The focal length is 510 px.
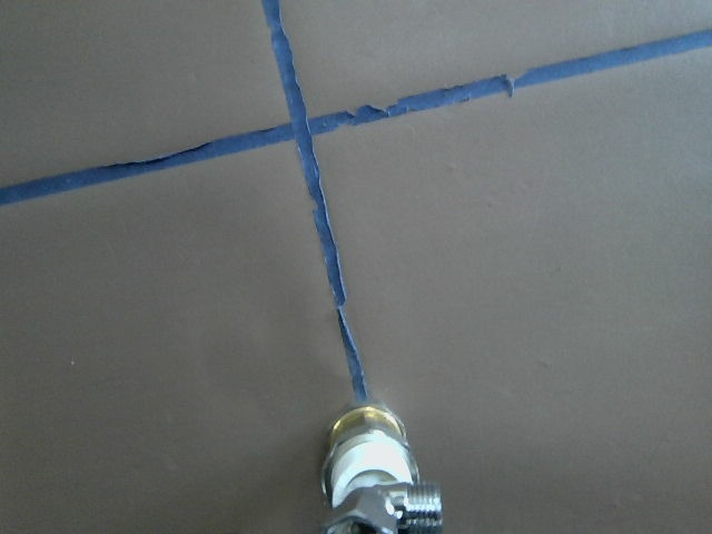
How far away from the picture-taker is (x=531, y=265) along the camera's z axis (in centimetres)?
30.7

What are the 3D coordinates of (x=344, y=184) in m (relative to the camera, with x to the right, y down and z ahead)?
(-0.008, -0.048, 0.303)

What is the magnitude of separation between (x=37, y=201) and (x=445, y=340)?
0.818 feet

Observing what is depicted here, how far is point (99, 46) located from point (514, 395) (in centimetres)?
31.8

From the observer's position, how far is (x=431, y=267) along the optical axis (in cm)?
30.4

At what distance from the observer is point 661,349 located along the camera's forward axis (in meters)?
0.309

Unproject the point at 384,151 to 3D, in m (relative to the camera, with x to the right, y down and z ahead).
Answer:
(0.016, -0.067, 0.304)

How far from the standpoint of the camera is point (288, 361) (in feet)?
0.980

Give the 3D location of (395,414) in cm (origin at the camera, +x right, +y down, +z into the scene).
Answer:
(2.2, 8.7, 30.0)

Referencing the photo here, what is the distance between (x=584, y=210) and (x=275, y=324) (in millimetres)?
196

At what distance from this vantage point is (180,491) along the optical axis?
0.294 meters

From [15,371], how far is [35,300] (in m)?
0.041

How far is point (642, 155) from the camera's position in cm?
31.1

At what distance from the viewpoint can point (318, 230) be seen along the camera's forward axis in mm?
301

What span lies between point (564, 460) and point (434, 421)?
0.081 meters

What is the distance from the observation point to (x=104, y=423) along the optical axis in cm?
29.3

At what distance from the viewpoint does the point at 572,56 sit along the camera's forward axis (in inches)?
12.25

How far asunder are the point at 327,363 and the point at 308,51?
18.4 centimetres
